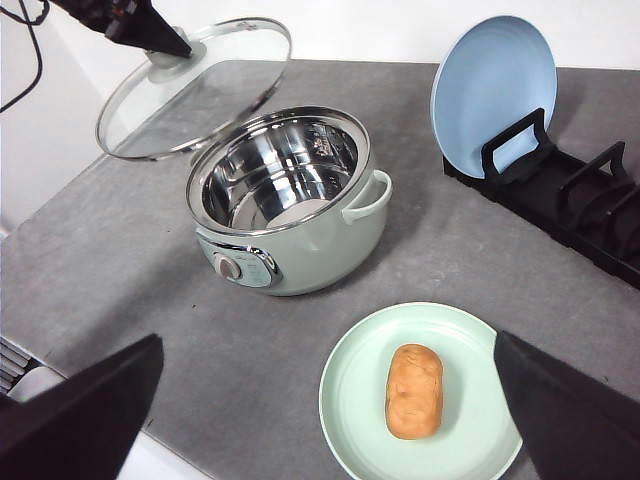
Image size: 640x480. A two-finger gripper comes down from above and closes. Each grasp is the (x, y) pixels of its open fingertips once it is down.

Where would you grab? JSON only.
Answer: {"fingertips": [[378, 391], [455, 397]]}

